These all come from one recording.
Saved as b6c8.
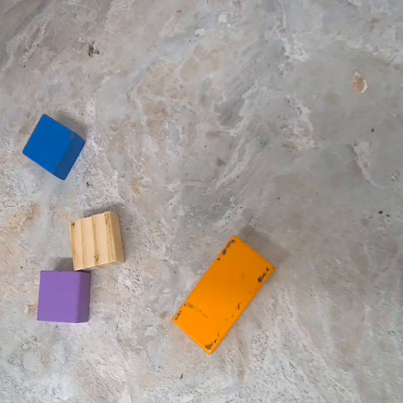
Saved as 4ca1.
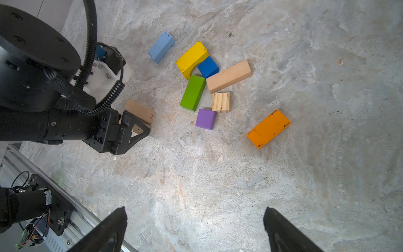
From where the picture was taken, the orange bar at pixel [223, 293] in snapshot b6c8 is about 21.6 centimeters away.
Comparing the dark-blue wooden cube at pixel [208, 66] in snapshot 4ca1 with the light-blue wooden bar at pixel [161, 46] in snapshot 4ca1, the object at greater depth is the light-blue wooden bar.
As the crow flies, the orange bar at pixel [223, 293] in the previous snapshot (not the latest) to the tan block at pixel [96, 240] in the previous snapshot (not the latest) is 8.4 centimeters.
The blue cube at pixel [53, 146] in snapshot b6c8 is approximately 3.4 centimeters in width.
